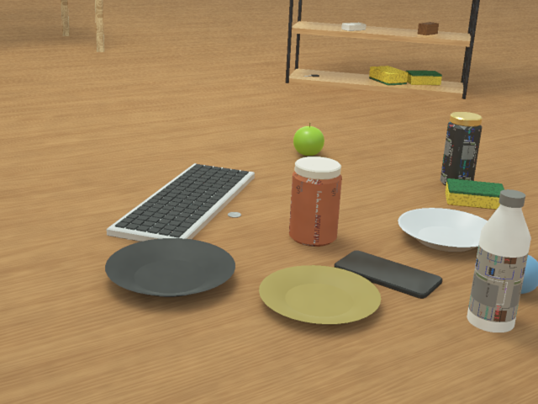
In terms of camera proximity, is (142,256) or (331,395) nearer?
(331,395)

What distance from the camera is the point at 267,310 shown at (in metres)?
0.966

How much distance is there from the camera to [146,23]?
3395mm

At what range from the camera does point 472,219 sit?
1.249 m

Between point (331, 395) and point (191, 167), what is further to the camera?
point (191, 167)

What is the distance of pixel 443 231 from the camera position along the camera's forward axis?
1.234m

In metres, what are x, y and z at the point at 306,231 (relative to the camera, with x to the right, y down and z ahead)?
(0.059, 0.046, 1.149)

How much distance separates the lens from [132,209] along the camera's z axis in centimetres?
127.4

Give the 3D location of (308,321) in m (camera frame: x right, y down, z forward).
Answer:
(0.050, 0.149, 0.917)

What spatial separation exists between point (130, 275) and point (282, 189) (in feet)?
1.473

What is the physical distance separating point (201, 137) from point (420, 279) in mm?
791

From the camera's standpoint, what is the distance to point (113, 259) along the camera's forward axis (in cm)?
104.1

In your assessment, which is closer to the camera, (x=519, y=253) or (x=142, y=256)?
(x=519, y=253)

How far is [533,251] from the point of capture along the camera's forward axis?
1183 millimetres

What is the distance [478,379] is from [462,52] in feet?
7.829

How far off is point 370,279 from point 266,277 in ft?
0.503

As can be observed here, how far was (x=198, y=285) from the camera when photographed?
101.4cm
